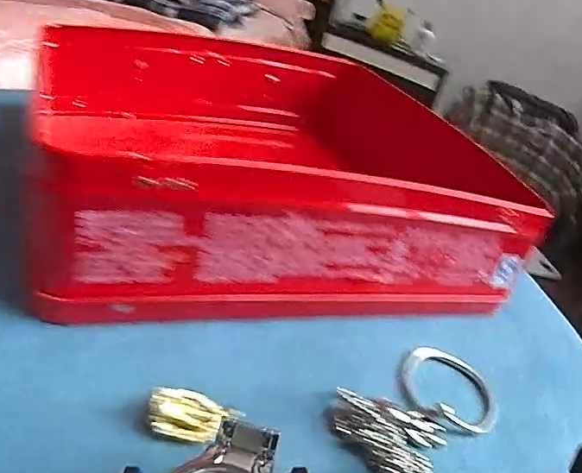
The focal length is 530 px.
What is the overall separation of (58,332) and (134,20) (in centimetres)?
111.4

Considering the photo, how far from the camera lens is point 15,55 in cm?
66.9

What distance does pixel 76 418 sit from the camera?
0.147 meters

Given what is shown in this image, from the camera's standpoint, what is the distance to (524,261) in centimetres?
26.9

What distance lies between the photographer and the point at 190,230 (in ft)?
0.586

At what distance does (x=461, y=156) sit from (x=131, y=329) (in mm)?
233

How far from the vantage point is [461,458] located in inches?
7.20

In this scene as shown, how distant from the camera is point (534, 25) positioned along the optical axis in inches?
82.87

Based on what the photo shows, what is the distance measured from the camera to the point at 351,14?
229.6cm

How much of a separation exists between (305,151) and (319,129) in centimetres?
4.5

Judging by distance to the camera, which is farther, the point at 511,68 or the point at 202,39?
the point at 511,68

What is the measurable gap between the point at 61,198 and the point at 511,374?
0.216m

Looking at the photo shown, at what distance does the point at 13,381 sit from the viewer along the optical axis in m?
0.150

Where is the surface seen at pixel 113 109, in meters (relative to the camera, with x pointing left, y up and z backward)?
(0.124, 0.097, -0.365)

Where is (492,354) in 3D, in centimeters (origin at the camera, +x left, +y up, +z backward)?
(-10.4, -5.5, -25.2)

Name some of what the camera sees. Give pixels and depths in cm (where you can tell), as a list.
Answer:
- silver bangle (451, 391)
- open red box (256, 197): 18.1 cm

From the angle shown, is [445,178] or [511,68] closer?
[445,178]

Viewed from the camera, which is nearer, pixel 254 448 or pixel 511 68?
pixel 254 448
